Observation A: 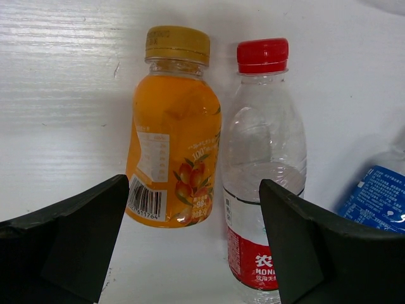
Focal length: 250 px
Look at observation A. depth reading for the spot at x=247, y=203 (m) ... 0.174
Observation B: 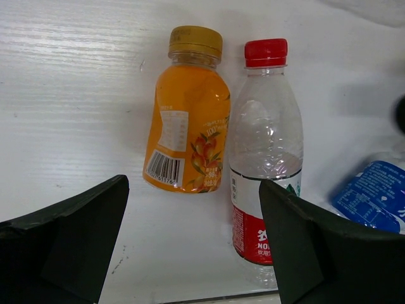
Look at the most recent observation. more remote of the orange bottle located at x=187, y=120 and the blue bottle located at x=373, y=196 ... blue bottle
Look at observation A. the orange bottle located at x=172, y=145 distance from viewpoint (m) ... 0.136
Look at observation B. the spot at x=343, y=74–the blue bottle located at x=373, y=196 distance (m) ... 0.123
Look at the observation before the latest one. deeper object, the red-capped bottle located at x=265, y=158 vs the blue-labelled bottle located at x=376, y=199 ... blue-labelled bottle
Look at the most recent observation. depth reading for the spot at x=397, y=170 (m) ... 0.234
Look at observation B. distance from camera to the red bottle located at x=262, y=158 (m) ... 0.195
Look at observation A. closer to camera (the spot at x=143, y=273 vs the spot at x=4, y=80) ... spot at x=4, y=80
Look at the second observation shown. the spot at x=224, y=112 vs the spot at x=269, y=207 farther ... spot at x=224, y=112
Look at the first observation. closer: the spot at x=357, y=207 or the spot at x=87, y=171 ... spot at x=87, y=171
